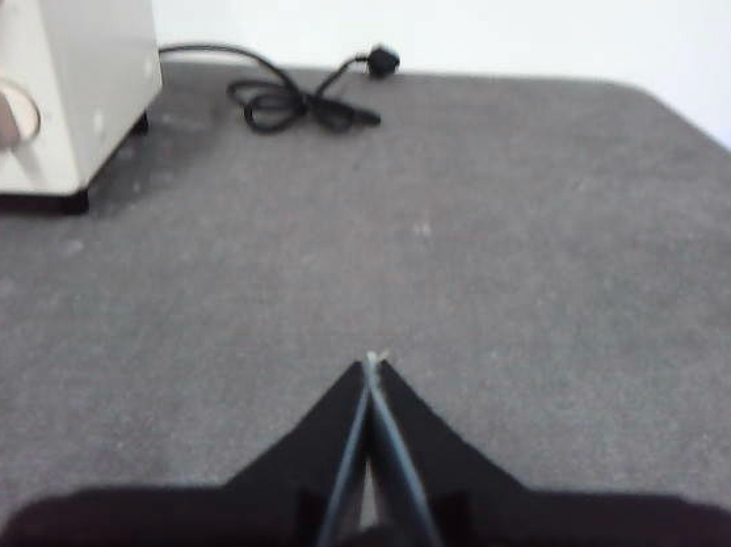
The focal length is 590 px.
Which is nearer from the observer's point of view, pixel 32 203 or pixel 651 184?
pixel 32 203

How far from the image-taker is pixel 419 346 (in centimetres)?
31.7

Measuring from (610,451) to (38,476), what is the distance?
0.241 meters

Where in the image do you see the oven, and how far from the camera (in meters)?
(40, 66), 0.323 meters

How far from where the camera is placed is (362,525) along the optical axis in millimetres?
228

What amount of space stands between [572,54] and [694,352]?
1.690 ft

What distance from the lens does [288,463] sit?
0.086 meters

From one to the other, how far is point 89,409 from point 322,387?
0.104 m

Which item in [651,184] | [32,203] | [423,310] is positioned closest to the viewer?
[423,310]

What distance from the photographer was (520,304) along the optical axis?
1.158 ft

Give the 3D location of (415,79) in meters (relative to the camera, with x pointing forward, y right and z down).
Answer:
(0.717, 0.061, -0.237)

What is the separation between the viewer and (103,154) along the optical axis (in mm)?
399

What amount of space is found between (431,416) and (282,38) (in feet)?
2.278

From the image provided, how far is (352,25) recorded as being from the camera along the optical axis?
705 mm

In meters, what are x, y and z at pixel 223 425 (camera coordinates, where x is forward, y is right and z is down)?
(0.265, -0.063, 0.067)

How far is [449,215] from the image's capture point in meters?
0.439

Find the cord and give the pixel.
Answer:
[303,99]

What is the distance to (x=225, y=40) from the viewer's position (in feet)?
2.343

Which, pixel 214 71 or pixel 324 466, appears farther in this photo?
pixel 214 71
